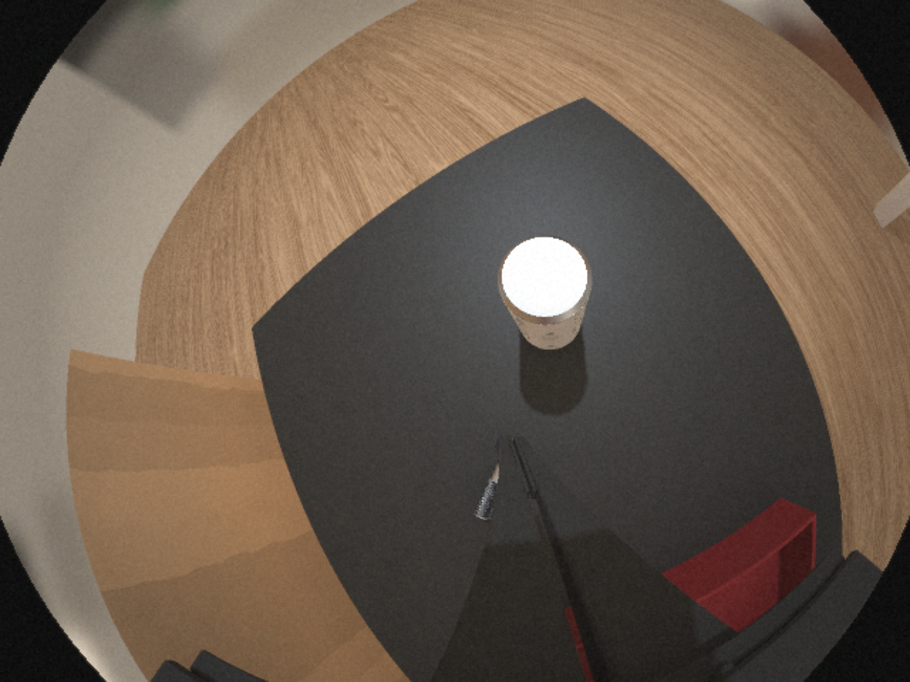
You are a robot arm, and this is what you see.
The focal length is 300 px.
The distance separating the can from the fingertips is eleven centimetres.
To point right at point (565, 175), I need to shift eleven centimetres right and twenty-two centimetres up.
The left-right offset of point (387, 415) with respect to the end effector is eleven centimetres left.
